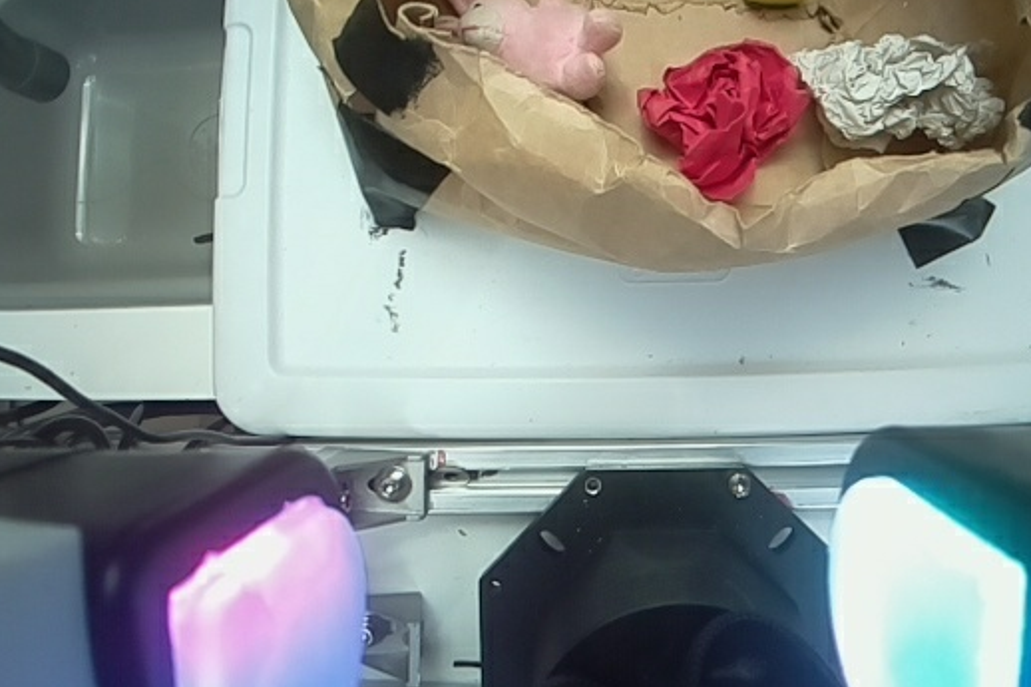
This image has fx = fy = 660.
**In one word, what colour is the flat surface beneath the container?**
White

**Give me the width of the red paper near (725, 110), please. Roughly is fine.**
About 2 inches

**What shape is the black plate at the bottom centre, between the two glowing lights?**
Angular, with cut-off corners

**Out of the red paper near (725, 110) and the white board near (665, 339), which one is the farther away?**
The white board

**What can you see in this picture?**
A brown paper container holding a pink plush toy, crumpled red paper and crumpled whitish paper sits on a white surface, with a grey basin to the left and two glowing lights and a black mount in front.

